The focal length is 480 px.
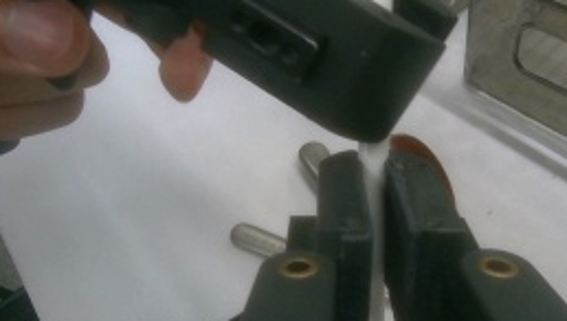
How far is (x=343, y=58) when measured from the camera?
0.264 ft

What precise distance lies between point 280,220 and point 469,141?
0.368ft

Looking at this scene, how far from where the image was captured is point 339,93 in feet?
0.277

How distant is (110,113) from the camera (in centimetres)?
33.7

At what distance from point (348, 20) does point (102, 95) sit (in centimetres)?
30.7

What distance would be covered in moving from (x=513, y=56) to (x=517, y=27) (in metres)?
0.017

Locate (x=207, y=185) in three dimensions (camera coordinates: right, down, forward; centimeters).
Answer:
(-4.3, 1.5, 28.1)

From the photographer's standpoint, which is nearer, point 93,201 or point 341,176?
point 341,176

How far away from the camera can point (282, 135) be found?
290mm

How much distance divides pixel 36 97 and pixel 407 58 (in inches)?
5.46

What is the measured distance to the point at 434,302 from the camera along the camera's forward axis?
0.234 ft

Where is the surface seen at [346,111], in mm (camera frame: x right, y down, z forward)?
(12, -9, 86)

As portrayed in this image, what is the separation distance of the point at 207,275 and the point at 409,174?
185mm

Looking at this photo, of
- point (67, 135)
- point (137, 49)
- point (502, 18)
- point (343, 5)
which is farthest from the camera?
point (137, 49)

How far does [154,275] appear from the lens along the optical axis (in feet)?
0.835

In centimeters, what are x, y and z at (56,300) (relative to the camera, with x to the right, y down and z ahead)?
(-11.7, 7.3, 26.0)

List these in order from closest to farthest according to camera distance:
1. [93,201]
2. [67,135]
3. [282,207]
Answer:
[282,207]
[93,201]
[67,135]

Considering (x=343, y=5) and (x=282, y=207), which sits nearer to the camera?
(x=343, y=5)

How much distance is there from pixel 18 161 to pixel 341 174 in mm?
307

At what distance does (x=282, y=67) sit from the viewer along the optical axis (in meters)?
0.084

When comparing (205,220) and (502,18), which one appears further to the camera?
(205,220)

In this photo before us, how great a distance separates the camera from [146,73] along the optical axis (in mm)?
354

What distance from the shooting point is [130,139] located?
0.318 meters
